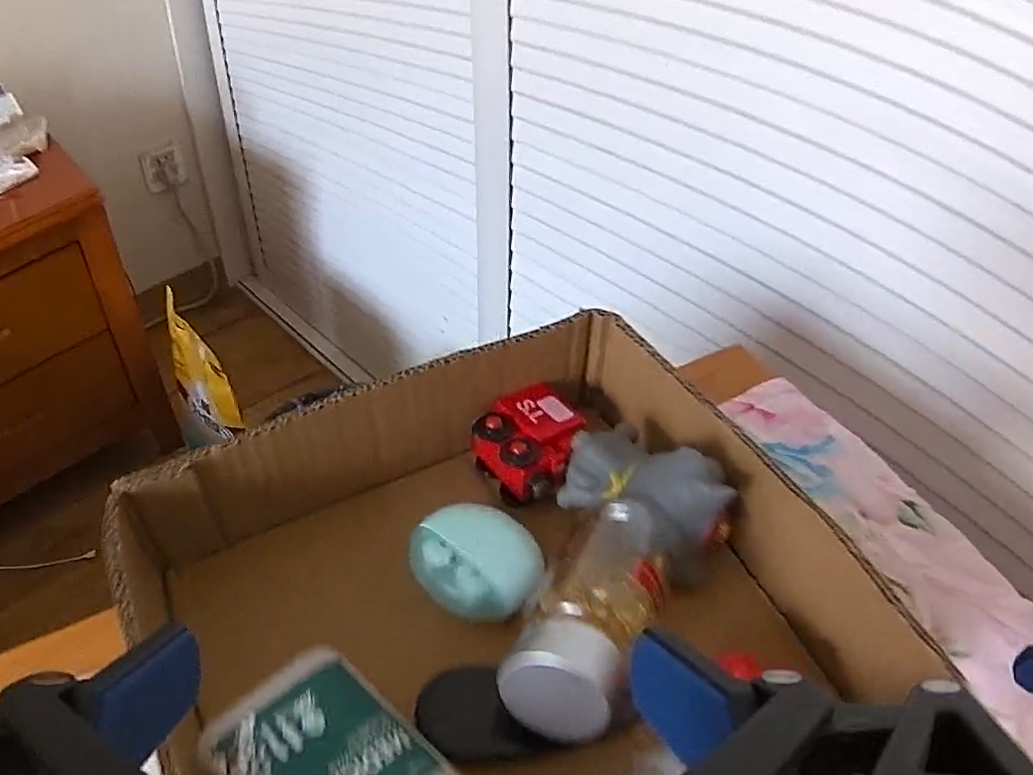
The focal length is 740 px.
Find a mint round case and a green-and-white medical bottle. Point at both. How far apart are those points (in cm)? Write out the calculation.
Mint round case: pixel (475, 564), depth ≈ 29.9 cm
Green-and-white medical bottle: pixel (336, 751), depth ≈ 22.2 cm
Gap in the image plane ≈ 7.1 cm
Depth gap = 29.9 - 22.2 = 7.7 cm
Total distance = sqrt(gap in the image plane^2 + depth gap^2) = sqrt(7.1^2 + 7.7^2) = 10.5 cm
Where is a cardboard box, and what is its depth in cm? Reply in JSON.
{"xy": [832, 533], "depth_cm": 24.8}
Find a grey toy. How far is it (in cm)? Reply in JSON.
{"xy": [662, 488], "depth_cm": 28.9}
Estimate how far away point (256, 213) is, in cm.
136.8
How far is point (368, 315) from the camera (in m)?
1.174
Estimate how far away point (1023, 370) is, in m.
0.349
